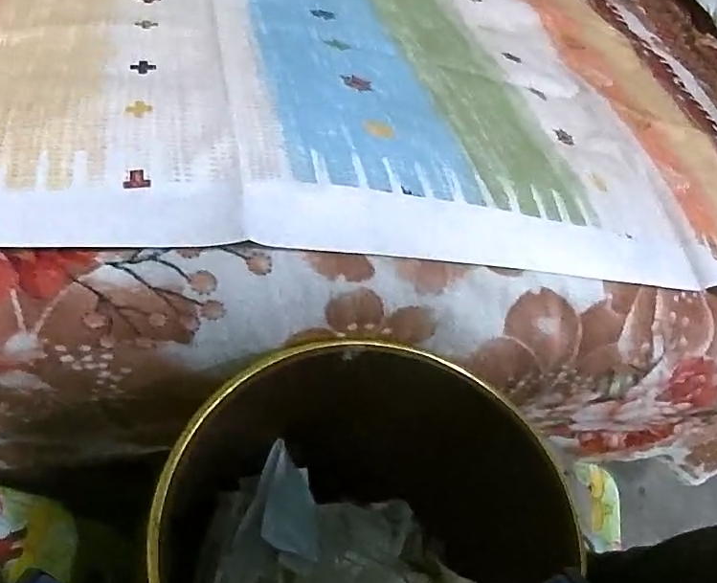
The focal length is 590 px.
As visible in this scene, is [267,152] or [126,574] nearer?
[267,152]

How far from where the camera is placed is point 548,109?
48.7 centimetres

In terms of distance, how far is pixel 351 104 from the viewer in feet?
1.22

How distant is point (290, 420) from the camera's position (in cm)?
38.0

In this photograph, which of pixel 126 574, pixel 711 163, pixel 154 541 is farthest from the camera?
pixel 711 163

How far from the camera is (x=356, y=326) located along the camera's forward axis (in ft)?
1.09

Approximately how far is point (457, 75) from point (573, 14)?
39.0cm

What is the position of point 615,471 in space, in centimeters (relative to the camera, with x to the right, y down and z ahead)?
(49.1, 31.5, 99.8)

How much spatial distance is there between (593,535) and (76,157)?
2.056 feet

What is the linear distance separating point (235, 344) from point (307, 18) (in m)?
0.29

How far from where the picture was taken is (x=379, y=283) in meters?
0.32

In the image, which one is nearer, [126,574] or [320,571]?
[320,571]

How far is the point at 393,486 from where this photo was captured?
0.44 meters

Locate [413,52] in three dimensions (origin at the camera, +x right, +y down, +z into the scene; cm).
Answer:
(4.8, -20.1, 46.1)

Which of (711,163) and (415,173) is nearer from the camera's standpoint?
(415,173)

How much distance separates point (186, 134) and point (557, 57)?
1.452 feet

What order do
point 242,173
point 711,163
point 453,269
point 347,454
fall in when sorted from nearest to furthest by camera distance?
point 242,173
point 453,269
point 347,454
point 711,163

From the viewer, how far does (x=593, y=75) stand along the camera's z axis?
1.926ft

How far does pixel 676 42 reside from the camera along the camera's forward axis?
855 millimetres

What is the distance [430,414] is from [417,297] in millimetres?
90

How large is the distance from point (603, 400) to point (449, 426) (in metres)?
0.17

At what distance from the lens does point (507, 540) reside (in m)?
0.36

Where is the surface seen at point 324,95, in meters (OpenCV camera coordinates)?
(-0.019, -0.129, 0.370)
